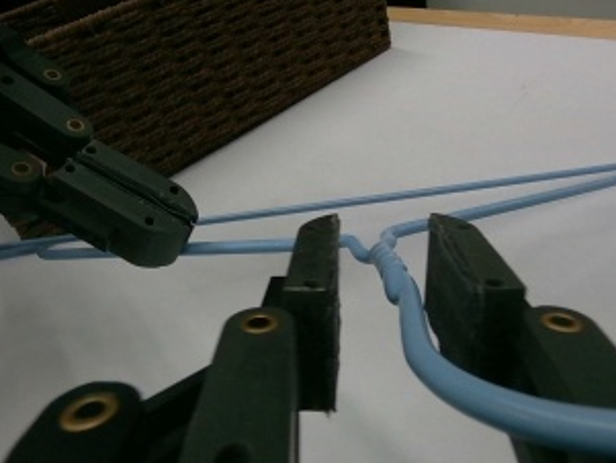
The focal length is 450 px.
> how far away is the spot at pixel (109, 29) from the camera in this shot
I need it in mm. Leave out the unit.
305
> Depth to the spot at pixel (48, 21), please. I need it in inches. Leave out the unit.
17.6
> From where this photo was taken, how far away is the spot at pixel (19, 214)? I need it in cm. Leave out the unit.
13.7
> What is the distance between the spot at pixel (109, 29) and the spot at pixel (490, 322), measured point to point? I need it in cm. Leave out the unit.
32.0
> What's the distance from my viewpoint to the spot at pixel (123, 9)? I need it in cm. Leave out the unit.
30.5
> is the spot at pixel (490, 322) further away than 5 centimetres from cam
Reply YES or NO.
YES.
